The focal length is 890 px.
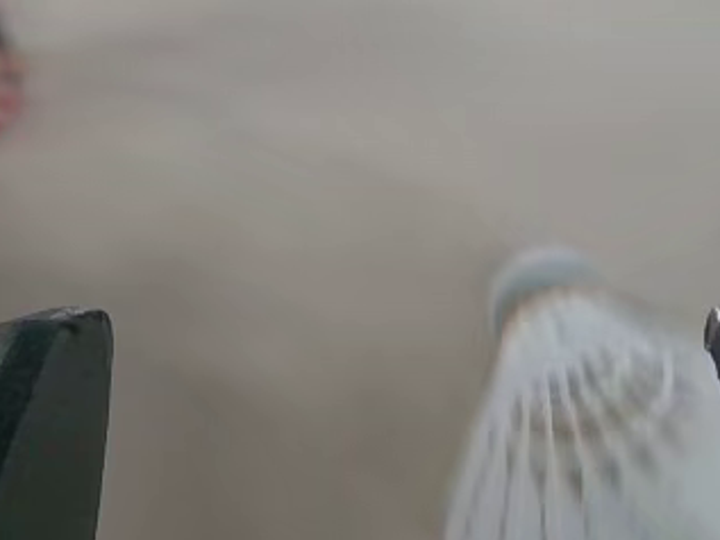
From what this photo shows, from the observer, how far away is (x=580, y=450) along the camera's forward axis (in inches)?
7.45

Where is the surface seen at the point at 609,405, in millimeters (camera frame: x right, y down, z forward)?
(54, 29, 196)

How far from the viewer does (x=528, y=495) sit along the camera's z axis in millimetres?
182

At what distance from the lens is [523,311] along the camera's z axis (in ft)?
0.703

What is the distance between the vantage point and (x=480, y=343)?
0.694 ft

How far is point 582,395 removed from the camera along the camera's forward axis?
7.80 inches

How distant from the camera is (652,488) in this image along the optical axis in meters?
0.181

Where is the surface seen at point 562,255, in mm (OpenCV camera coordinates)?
(52, -4, 232)

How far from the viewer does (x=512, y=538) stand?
6.87 inches

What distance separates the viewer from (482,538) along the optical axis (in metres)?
0.175

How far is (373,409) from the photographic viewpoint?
199mm

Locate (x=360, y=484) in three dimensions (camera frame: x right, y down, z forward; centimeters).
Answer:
(0.0, 4.4, 18.5)
